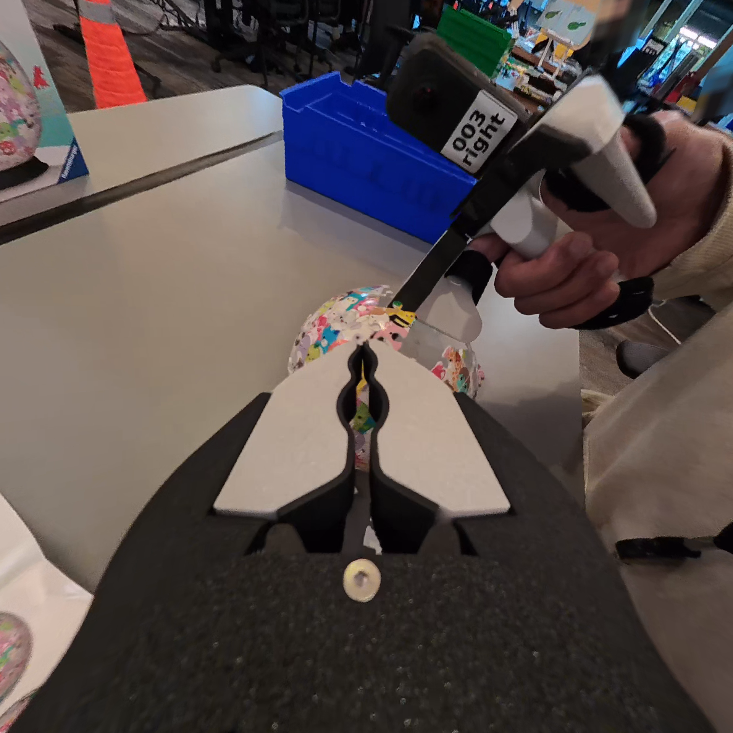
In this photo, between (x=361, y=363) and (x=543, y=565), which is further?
(x=361, y=363)

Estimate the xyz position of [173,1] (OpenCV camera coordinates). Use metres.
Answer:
(-1.821, -3.439, 2.896)

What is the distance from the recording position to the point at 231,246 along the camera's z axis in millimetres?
354

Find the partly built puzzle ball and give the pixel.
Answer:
[341,321]

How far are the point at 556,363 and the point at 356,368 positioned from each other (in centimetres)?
37.7

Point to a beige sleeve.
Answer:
(654,456)

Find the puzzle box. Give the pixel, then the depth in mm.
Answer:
(23, 119), 285 mm

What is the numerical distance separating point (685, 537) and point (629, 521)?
40mm

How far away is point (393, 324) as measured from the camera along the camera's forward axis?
0.536 feet

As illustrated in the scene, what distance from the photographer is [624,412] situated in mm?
297

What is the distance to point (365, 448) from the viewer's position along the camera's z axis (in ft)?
0.55

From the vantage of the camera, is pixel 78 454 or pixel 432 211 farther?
pixel 432 211

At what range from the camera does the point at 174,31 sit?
2.55m

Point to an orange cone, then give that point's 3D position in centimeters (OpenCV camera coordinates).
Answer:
(111, 51), at (-105.3, -129.9, 126.9)

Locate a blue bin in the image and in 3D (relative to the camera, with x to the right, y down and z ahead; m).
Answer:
[365,159], at (-0.002, -0.277, 0.411)

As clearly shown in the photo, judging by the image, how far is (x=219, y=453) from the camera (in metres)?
0.07

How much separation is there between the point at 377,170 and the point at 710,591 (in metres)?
0.51

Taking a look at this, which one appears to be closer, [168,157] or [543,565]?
[543,565]

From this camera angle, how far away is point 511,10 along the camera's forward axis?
1.86m

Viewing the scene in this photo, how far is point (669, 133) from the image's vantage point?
149mm

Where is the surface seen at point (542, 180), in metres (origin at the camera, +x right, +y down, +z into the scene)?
(0.096, -0.102, 0.168)

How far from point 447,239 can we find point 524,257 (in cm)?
5.1
